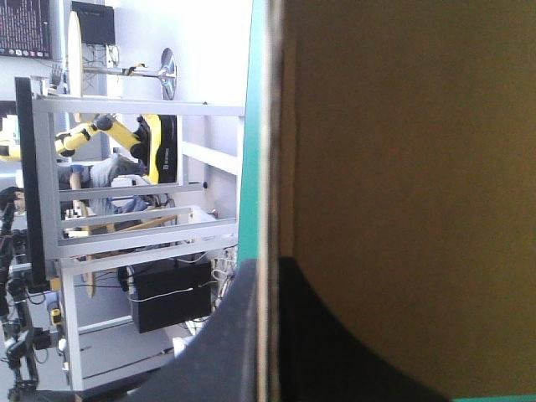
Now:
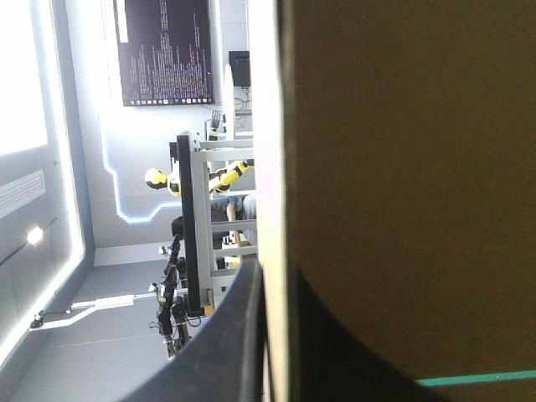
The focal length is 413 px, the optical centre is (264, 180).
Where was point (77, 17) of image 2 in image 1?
out of view
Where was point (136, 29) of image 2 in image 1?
out of view
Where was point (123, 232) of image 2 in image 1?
out of view
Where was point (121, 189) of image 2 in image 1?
out of view
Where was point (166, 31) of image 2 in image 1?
out of view
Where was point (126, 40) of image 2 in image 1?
out of view
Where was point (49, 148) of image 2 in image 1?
out of view
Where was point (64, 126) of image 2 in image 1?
out of view
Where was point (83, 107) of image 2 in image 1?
out of view
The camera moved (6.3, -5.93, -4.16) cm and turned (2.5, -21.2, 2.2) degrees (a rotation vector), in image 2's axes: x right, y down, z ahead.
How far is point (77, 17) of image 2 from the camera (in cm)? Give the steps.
In image 1: out of view, so can't triangulate
Depth ≈ 380.3 cm
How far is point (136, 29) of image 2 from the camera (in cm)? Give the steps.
In image 1: out of view, so can't triangulate
Depth ≈ 384.7 cm
